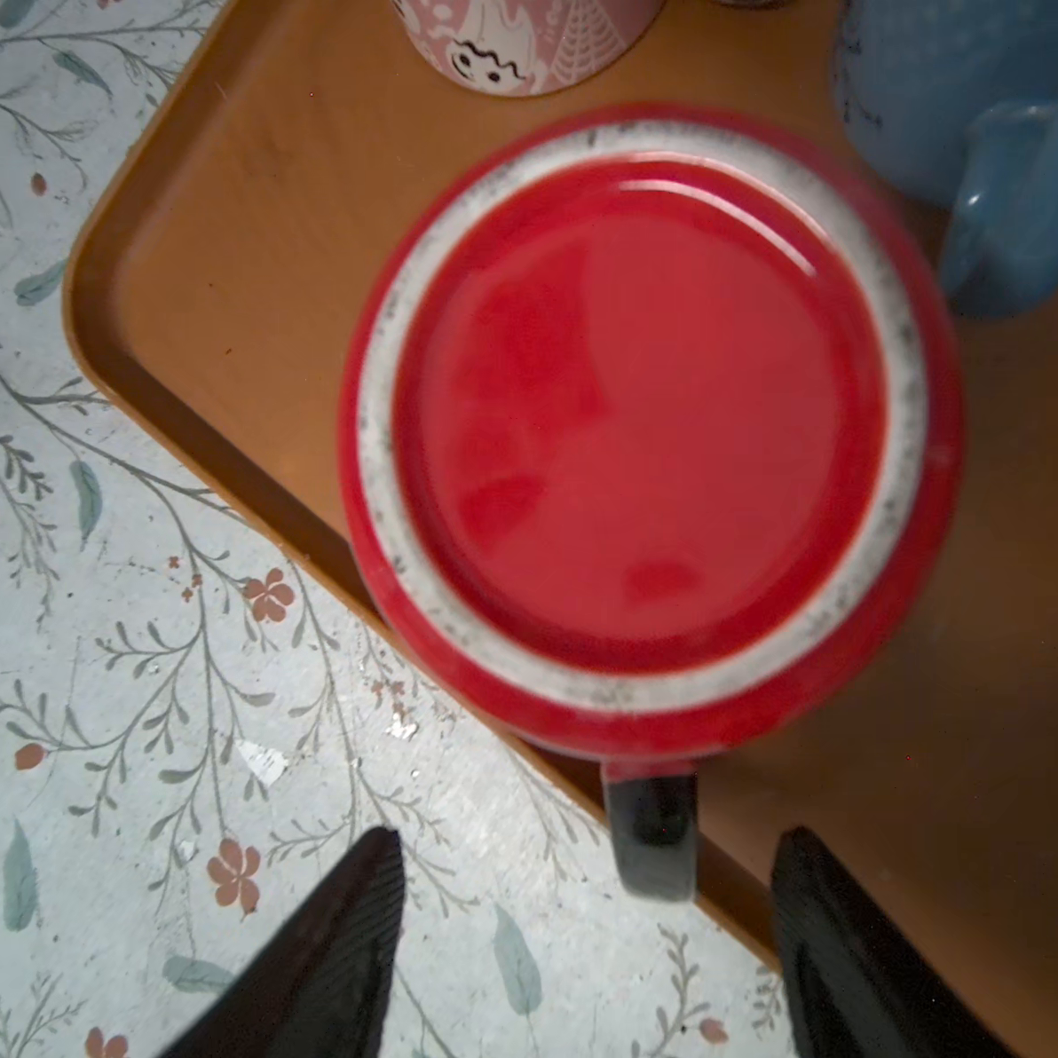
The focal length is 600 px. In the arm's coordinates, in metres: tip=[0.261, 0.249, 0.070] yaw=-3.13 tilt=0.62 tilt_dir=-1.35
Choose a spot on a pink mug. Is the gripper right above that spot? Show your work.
Pink mug: at (505, 46)
Going straight down, the gripper lands at: (617, 761)
Error right in the picture ≈ -0.026 m
Error up in the picture ≈ 0.174 m
Picture right, in the arm's axes = (cos(yaw), sin(yaw)) = (cos(-3.13), sin(-3.13)) = (-1.000, -0.012)
Picture up, in the arm's axes = (-sin(yaw), cos(yaw)) = (0.012, -1.000)
Move = error right × picture right + error up × picture up = -0.026 × (-1.000, -0.012) + 0.174 × (0.012, -1.000) = (0.028, -0.174) m
New position = tip + move = (0.261, 0.249) + (0.028, -0.174) = (0.289, 0.075) m
Distance to move = √(0.028² + (-0.174)²) = 0.176 m
Lined up (within 0.02 m)? 0.176 ≥ 0.02, so no
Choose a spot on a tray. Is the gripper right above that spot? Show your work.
Tray: at (1043, 789)
Going straight down, the gripper lands at: (617, 761)
Error right in the picture ≈ 0.098 m
Error up in the picture ≈ -0.002 m
Picture right, in the arm's axes = (cos(yaw), sin(yaw)) = (cos(-3.13), sin(-3.13)) = (-1.000, -0.012)
Picture up, in the arm's axes = (-sin(yaw), cos(yaw)) = (0.012, -1.000)
Move = error right × picture right + error up × picture up = 0.098 × (-1.000, -0.012) + (-0.002) × (0.012, -1.000) = (-0.098, 0.001) m
New position = tip + move = (0.261, 0.249) + (-0.098, 0.001) = (0.163, 0.250) m
Distance to move = √((-0.098)² + 0.001²) = 0.098 m
Lined up (within 0.02 m)? 0.098 ≥ 0.02, so no
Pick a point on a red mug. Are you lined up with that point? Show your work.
Red mug: at (652, 427)
Going straight down, the gripper lands at: (617, 761)
Error right in the picture ≈ 0.013 m
Error up in the picture ≈ 0.058 m
Picture right, in the arm's axes = (cos(yaw), sin(yaw)) = (cos(-3.13), sin(-3.13)) = (-1.000, -0.012)
Picture up, in the arm's axes = (-sin(yaw), cos(yaw)) = (0.012, -1.000)
Move = error right × picture right + error up × picture up = 0.013 × (-1.000, -0.012) + 0.058 × (0.012, -1.000) = (-0.012, -0.058) m
New position = tip + move = (0.261, 0.249) + (-0.012, -0.058) = (0.249, 0.191) m
Distance to move = √((-0.012)² + (-0.058)²) = 0.059 m
Lined up (within 0.02 m)? 0.059 ≥ 0.02, so no
